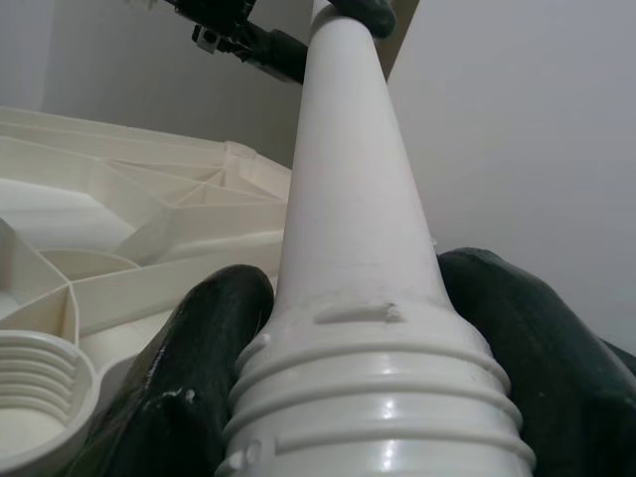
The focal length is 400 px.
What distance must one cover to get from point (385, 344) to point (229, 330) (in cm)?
2.6

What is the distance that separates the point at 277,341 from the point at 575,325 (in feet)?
0.146

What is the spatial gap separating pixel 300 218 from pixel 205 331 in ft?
0.093

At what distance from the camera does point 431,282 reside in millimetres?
69

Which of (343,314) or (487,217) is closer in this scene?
(343,314)

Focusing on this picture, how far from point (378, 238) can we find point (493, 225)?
51.9 cm

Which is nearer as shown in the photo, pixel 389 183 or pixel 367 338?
pixel 367 338

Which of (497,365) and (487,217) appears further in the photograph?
(487,217)

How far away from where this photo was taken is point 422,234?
0.077 m

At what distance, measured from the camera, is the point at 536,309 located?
62mm

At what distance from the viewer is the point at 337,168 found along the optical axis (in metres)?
0.085

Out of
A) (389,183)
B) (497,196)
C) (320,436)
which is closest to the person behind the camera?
(320,436)

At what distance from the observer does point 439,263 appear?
7.5cm

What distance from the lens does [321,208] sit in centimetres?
7.8

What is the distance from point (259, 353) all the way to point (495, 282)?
0.041 meters

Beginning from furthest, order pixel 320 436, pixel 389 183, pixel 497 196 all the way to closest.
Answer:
pixel 497 196
pixel 389 183
pixel 320 436

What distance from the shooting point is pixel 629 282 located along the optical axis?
467 mm

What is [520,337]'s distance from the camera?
62mm

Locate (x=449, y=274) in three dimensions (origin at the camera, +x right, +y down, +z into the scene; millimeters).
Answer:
(24, 7, 73)

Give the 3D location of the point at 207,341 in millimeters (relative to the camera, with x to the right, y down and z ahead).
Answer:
(-17, 17, 63)

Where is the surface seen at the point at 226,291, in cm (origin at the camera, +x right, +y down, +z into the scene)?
(-1.6, 1.0, 7.2)

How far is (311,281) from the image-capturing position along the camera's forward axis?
0.068 metres
